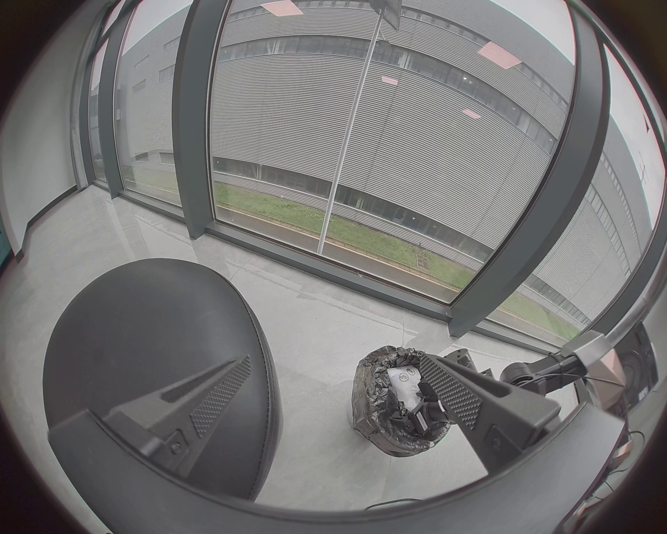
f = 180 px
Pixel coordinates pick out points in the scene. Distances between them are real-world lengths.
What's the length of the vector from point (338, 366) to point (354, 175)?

681 mm.

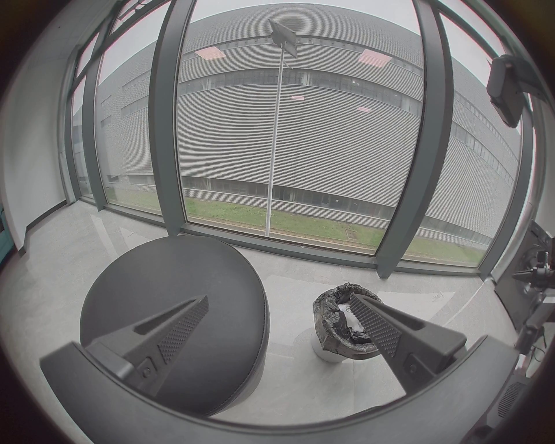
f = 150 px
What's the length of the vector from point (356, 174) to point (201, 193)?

944 mm.

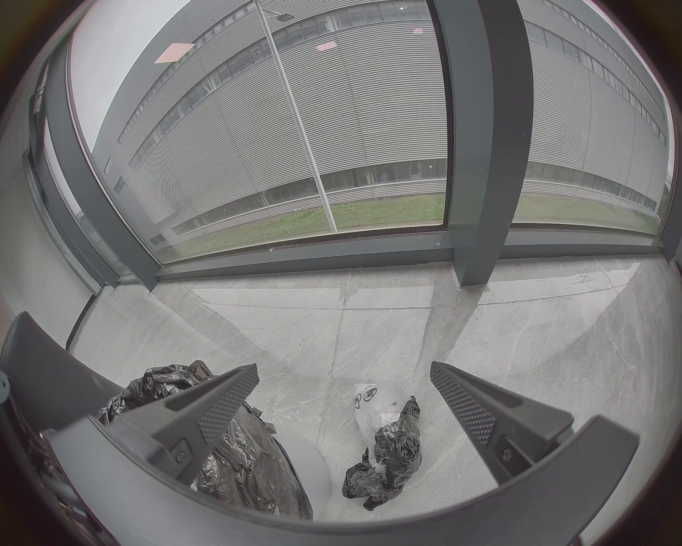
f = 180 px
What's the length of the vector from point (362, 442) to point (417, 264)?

379 mm.

